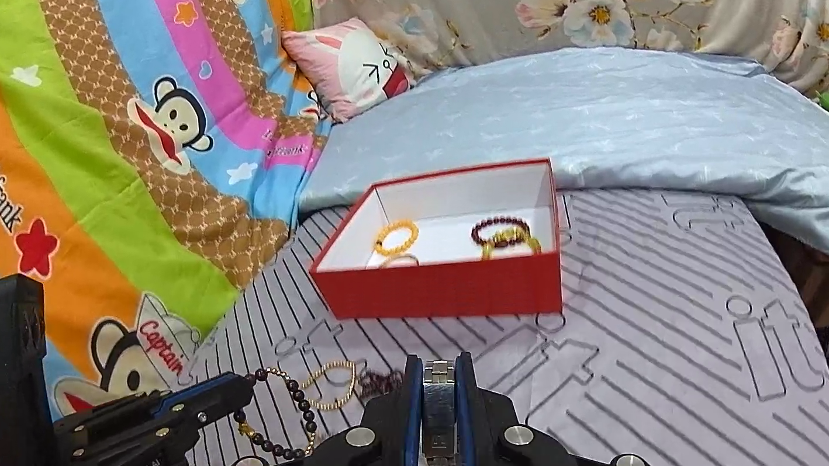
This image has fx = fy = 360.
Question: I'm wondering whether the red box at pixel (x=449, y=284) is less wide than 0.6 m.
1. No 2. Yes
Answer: 2.

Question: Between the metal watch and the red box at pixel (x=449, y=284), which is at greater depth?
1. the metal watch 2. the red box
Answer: 2.

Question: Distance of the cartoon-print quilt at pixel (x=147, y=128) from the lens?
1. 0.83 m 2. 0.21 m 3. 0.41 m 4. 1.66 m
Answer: 3.

